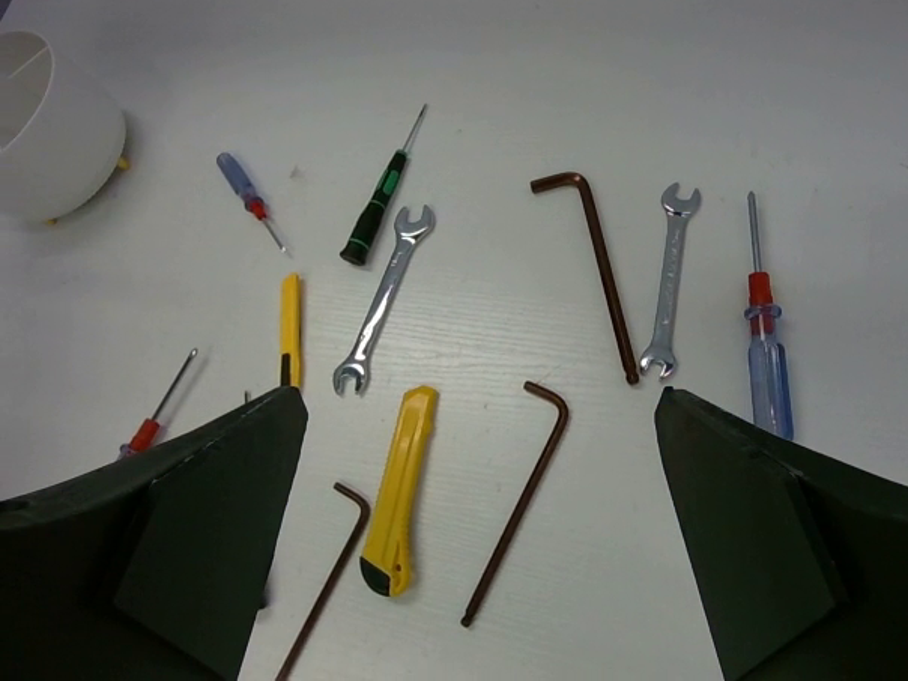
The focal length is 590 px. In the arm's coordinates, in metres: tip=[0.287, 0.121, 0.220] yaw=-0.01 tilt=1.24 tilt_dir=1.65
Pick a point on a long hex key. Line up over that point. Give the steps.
Long hex key: at (532, 388)
Where the gripper would land: (576, 485)
Offset right in the image ≈ -0.023 m
Offset up in the image ≈ 0.059 m
Image right, in the arm's axes = (cos(yaw), sin(yaw)) = (cos(-0.01), sin(-0.01)) = (1.000, -0.010)
Image up, in the arm's axes = (-sin(yaw), cos(yaw)) = (0.010, 1.000)
Move = offset right × image right + offset up × image up = -0.023 × (1.000, -0.010) + 0.059 × (0.010, 1.000) = (-0.022, 0.059) m
Target = tip + move = (0.287, 0.121) + (-0.022, 0.059) = (0.265, 0.180) m
Distance to move = √((-0.022)² + 0.059²) = 0.063 m
Lined up before moving (within 0.02 m)? 0.063 ≥ 0.02, so no
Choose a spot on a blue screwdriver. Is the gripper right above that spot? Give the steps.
Blue screwdriver: at (767, 354)
Where the gripper would land: (576, 485)
Offset right in the image ≈ 0.112 m
Offset up in the image ≈ 0.067 m
Image right, in the arm's axes = (cos(yaw), sin(yaw)) = (cos(-0.01), sin(-0.01)) = (1.000, -0.010)
Image up, in the arm's axes = (-sin(yaw), cos(yaw)) = (0.010, 1.000)
Move = offset right × image right + offset up × image up = 0.112 × (1.000, -0.010) + 0.067 × (0.010, 1.000) = (0.113, 0.066) m
Target = tip + move = (0.287, 0.121) + (0.113, 0.066) = (0.400, 0.187) m
Distance to move = √(0.113² + 0.066²) = 0.131 m
Lined up (within 0.02 m)? 0.131 ≥ 0.02, so no
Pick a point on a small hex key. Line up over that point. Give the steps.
Small hex key: at (342, 489)
Where the gripper would land: (576, 485)
Offset right in the image ≈ -0.149 m
Offset up in the image ≈ 0.002 m
Image right, in the arm's axes = (cos(yaw), sin(yaw)) = (cos(-0.01), sin(-0.01)) = (1.000, -0.010)
Image up, in the arm's axes = (-sin(yaw), cos(yaw)) = (0.010, 1.000)
Move = offset right × image right + offset up × image up = -0.149 × (1.000, -0.010) + 0.002 × (0.010, 1.000) = (-0.149, 0.003) m
Target = tip + move = (0.287, 0.121) + (-0.149, 0.003) = (0.138, 0.124) m
Distance to move = √((-0.149)² + 0.003²) = 0.149 m
Lined up before moving (within 0.02 m)? 0.149 ≥ 0.02, so no
